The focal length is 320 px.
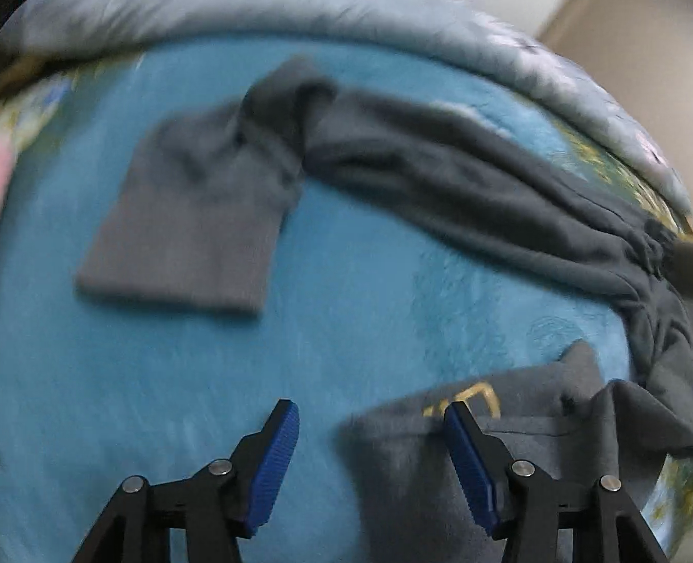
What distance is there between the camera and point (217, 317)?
0.496 ft

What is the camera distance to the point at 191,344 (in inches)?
5.57

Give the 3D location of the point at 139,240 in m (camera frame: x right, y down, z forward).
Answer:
(-0.116, -0.026, 0.148)

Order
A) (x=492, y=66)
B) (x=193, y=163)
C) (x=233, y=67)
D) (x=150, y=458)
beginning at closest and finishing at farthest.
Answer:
(x=150, y=458)
(x=193, y=163)
(x=233, y=67)
(x=492, y=66)

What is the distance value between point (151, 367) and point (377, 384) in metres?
0.115

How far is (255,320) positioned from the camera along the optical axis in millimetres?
154

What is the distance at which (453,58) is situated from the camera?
0.353m

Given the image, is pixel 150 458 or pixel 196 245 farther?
pixel 196 245

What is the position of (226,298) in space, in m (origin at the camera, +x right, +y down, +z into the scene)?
(-0.059, 0.007, 0.146)

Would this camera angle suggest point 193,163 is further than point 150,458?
Yes

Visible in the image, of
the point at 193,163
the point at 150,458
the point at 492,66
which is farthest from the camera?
the point at 492,66

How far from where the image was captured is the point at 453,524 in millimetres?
102

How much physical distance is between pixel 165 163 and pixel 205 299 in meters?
0.108

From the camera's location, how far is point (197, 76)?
0.280 meters

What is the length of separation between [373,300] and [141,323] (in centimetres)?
12.9

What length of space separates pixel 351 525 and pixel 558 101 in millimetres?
622

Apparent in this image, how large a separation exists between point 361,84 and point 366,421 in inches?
13.68

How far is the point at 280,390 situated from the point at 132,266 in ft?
0.342

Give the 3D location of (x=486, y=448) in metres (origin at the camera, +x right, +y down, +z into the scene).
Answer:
(0.043, 0.050, 0.079)

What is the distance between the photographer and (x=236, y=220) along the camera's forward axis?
0.166 metres

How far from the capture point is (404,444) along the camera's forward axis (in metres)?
0.124

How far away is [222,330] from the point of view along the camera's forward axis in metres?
0.148

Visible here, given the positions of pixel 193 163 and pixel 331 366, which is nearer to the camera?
pixel 331 366
